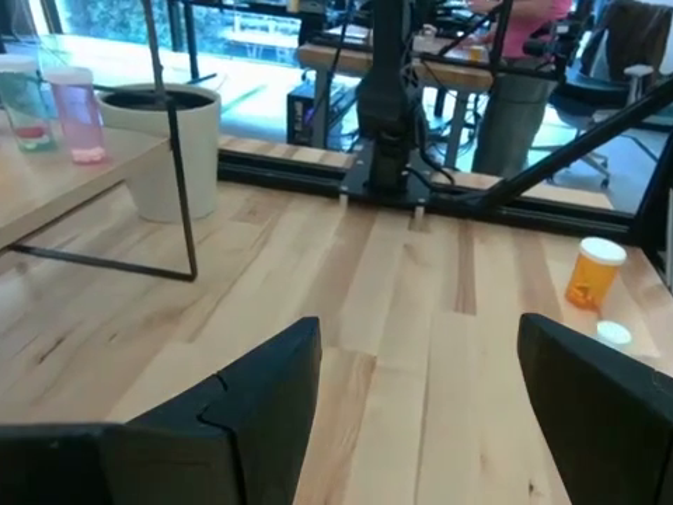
Does a leftward nudge carry the white cap seen at x=599, y=250 toward the centre or away from the centre of the image?
Answer:
toward the centre
If you had to point to where the white cap seen at x=599, y=250 is, would you point right or left of centre?
Answer:
right
Relative to the small pink bottle seen at x=69, y=79, is steering to the right a move away from or toward it?
Answer:
away from
If this photo were rotated 180 degrees, which would then sit nearer the top edge, the small pink bottle seen at x=69, y=79 or the white cap seen at x=599, y=250?
Answer:
the white cap
